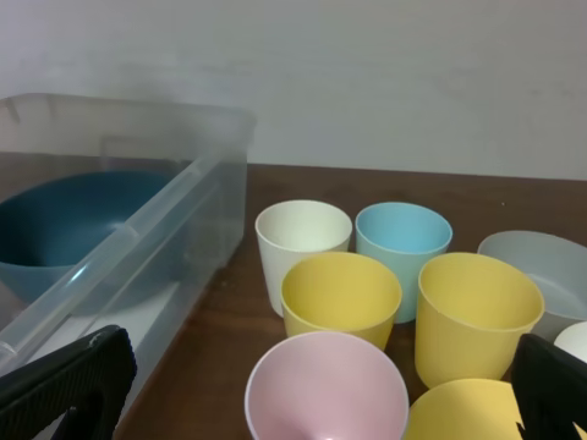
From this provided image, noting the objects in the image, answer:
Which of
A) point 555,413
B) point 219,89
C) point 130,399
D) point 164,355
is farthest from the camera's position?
point 219,89

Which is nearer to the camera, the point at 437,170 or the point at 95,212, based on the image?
the point at 95,212

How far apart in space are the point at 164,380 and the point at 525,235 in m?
0.340

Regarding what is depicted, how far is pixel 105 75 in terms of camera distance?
57.8 cm

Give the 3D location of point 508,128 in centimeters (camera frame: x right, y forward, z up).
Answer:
(30.7, 54.6, 13.0)

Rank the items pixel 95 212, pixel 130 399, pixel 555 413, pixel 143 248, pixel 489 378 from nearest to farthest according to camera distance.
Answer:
pixel 555 413 → pixel 143 248 → pixel 489 378 → pixel 130 399 → pixel 95 212

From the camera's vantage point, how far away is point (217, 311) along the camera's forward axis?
1.149ft

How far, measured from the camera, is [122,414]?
0.266 m

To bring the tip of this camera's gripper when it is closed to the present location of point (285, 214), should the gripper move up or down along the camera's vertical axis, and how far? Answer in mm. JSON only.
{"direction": "up", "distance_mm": 39}

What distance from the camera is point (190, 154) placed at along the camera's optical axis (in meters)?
0.428

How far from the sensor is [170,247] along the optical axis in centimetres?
26.0

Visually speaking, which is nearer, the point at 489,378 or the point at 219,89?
the point at 489,378

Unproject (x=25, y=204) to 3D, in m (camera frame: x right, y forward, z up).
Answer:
(-0.236, 0.361, 0.014)

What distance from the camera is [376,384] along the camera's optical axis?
206 millimetres

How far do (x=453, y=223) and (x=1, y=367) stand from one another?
446mm

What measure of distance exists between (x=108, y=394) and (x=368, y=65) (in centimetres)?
52.2

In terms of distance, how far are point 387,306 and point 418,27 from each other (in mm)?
397

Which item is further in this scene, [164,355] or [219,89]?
[219,89]

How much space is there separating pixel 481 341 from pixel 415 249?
0.136 m

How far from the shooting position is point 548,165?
566 millimetres

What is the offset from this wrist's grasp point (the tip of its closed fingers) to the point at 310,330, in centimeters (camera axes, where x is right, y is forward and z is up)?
(0.4, 12.8, -2.8)

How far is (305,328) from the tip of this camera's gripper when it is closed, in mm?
133

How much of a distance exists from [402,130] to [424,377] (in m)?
0.385

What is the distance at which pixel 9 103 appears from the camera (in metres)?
0.418

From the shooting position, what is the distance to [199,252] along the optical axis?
32.3cm

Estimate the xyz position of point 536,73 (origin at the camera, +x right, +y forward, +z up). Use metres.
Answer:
(0.323, 0.504, 0.194)

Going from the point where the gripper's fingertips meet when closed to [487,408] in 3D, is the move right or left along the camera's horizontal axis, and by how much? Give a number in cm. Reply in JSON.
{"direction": "right", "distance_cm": 10.9}
